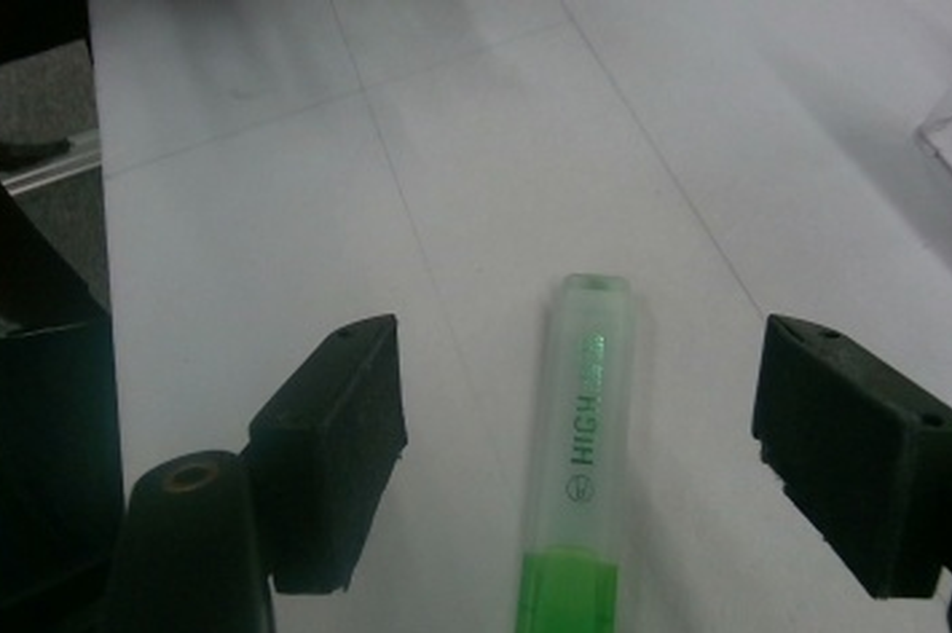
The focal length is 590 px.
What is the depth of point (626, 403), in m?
0.17
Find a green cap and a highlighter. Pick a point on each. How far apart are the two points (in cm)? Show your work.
Green cap: at (564, 615), depth ≈ 13.8 cm
Highlighter: at (569, 567), depth ≈ 14.2 cm
Gap across the image ≈ 1.0 cm
Depth gap = 14.2 - 13.8 = 0.4 cm
Straight-line distance = √(gap across the image² + depth gap²) = √(1.0² + 0.4²) = 1.1 cm
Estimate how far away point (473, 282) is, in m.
0.19
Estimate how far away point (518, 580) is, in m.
0.15
